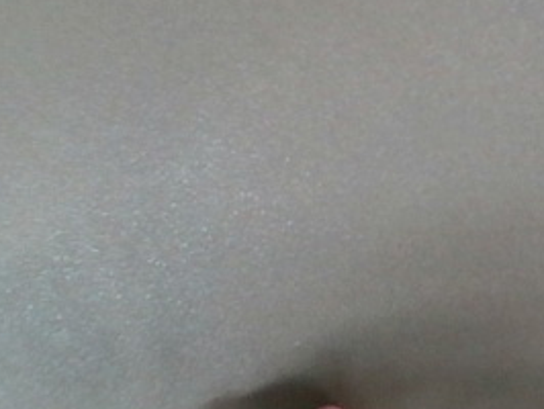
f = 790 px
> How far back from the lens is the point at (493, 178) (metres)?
0.140 m.
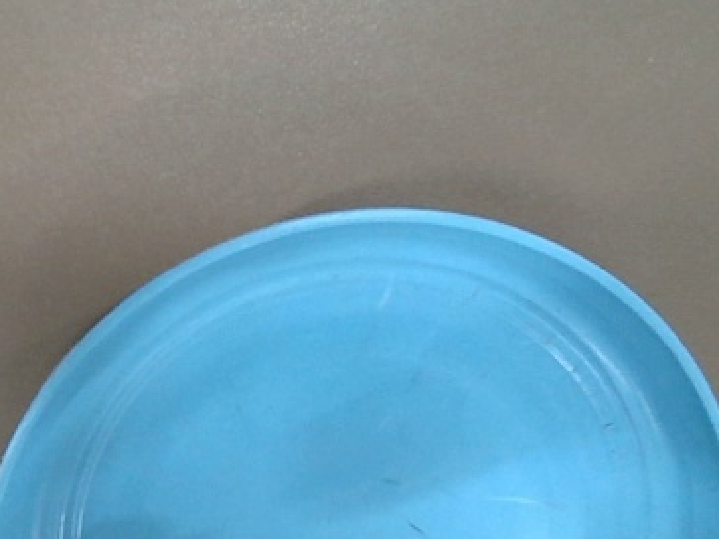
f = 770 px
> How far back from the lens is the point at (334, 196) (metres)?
0.199 m.
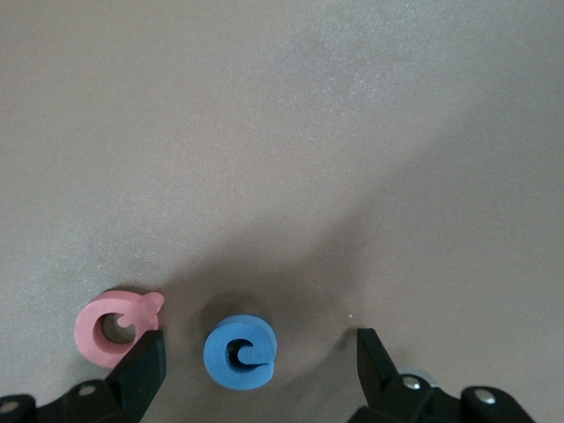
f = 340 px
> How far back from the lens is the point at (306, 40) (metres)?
0.137 m.
